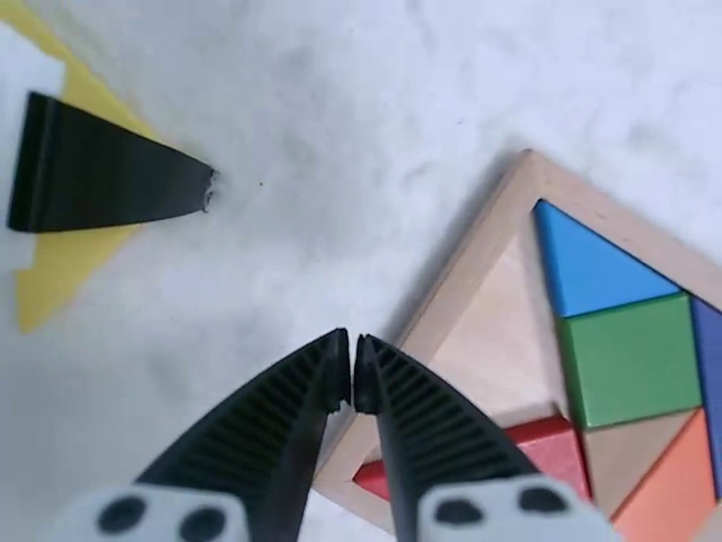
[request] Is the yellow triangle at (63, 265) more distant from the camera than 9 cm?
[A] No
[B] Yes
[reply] B
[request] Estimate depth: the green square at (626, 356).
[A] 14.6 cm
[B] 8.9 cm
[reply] A
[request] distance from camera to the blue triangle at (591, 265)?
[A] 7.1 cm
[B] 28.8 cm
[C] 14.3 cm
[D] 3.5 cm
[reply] C
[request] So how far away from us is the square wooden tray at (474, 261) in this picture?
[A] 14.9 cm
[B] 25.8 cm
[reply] A
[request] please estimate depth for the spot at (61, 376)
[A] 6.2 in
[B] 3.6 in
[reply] A
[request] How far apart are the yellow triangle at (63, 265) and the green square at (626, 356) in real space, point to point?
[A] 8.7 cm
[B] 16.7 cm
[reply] B
